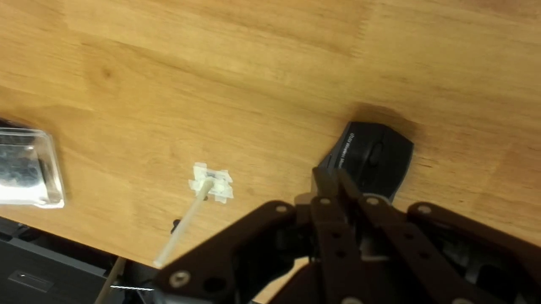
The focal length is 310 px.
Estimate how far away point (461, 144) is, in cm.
23.6
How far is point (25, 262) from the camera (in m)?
1.476
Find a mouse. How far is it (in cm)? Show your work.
Pixel: (370, 152)
Edges: (339, 138), (404, 176)
Size in pixels = √((404 − 339)² + (176 − 138)²) = 75 px
True size ≈ 5.6 cm
Depth = focal length × true size ÷ size in pixels = 310 × 5.6 ÷ 75 = 23.1 cm
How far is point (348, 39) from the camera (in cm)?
21.8
